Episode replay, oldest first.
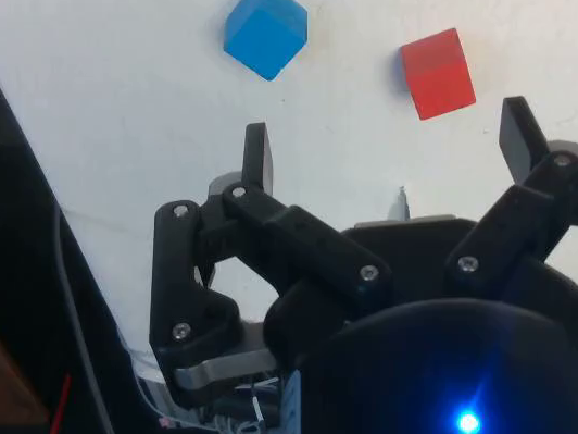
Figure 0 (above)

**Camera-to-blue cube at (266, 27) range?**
515 millimetres

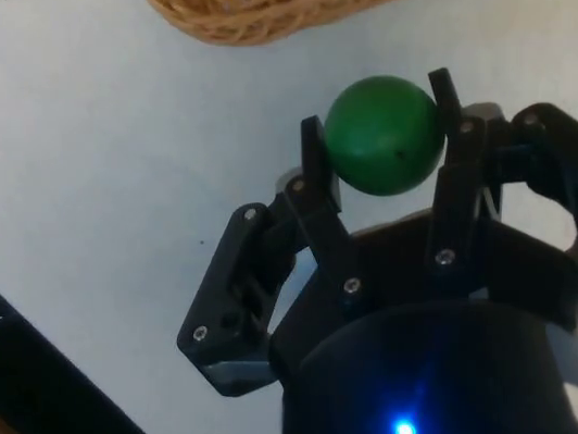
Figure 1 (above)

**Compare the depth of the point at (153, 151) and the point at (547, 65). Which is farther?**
the point at (153, 151)

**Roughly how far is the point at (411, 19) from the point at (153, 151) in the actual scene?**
168 millimetres

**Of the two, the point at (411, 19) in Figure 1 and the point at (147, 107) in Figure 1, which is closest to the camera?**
the point at (411, 19) in Figure 1

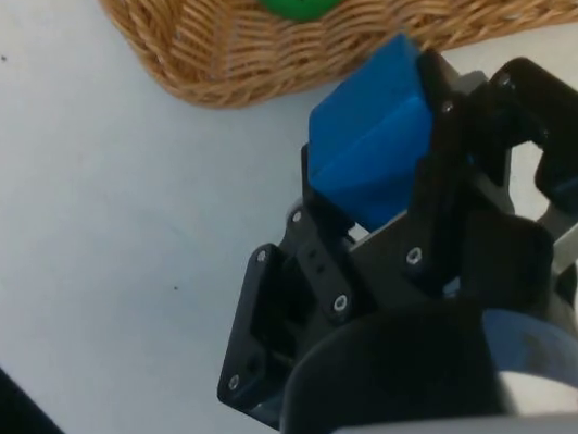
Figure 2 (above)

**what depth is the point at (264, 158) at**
394 millimetres

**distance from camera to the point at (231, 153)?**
395 millimetres

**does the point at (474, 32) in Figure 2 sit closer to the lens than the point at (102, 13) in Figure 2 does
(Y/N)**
Y

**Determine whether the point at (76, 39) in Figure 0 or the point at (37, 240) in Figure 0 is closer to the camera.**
the point at (76, 39) in Figure 0

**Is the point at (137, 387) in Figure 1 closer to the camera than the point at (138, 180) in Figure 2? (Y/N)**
N

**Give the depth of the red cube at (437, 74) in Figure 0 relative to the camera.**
543 millimetres

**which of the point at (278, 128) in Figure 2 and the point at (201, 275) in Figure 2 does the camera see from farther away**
the point at (201, 275) in Figure 2

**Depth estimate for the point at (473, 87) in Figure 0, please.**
608 millimetres

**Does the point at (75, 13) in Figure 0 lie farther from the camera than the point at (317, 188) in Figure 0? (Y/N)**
N

